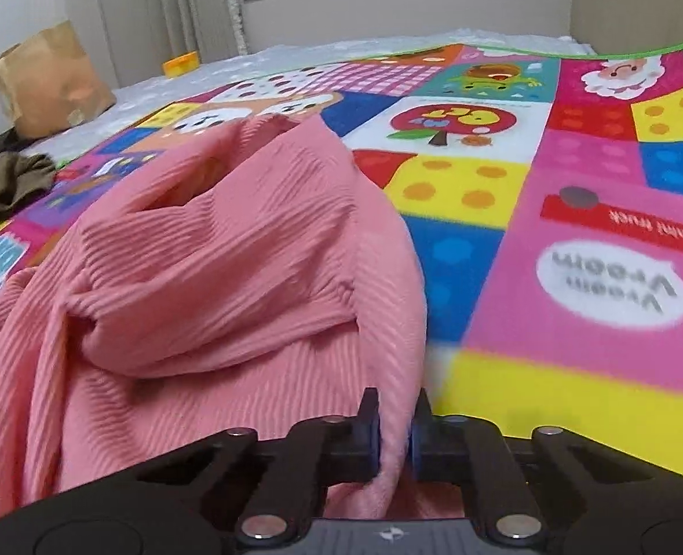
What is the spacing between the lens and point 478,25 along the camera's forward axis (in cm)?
167.5

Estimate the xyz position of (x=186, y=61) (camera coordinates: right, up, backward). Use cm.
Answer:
(-49.8, 67.4, -117.5)

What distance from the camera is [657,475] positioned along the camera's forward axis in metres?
0.06

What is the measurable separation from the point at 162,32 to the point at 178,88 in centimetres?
140.4

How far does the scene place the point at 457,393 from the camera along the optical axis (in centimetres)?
16.2

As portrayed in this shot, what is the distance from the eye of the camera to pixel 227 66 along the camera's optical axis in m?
1.06

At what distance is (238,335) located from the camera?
0.505ft

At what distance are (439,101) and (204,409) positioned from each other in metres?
0.45

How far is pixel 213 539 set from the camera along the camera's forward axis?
0.05m

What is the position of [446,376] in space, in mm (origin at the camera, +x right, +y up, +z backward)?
(42, -40, -169)

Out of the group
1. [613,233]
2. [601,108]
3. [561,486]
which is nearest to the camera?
[561,486]

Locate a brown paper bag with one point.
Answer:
(46, 79)

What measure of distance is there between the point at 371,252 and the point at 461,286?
77 millimetres

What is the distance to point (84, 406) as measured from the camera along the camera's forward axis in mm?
128

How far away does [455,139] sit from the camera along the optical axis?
36.5cm

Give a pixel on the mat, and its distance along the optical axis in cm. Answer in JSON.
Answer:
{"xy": [617, 265], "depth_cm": 20.0}

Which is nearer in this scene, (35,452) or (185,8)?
(35,452)

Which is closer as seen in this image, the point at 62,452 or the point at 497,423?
the point at 62,452

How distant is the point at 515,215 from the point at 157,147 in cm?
47.6
